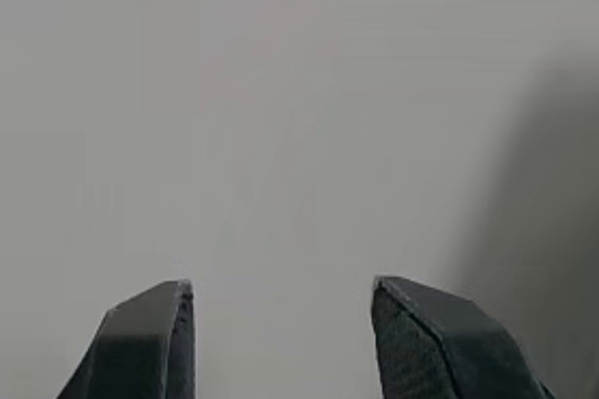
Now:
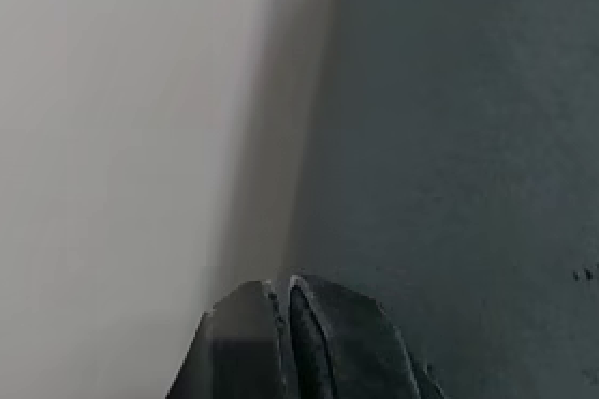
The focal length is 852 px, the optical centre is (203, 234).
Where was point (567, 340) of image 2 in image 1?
out of view
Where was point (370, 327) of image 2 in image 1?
on the gripper
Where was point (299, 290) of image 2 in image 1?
on the gripper
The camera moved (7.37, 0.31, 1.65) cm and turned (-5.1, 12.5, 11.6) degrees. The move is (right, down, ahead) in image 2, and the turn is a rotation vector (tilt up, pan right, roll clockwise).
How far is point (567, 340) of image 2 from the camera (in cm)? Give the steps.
Match in image 1: out of view, so can't triangulate
Depth ≈ 8.7 cm
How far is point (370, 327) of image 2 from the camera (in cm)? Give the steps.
Match in image 1: it moves with the camera, so can't triangulate
Depth ≈ 8.2 cm
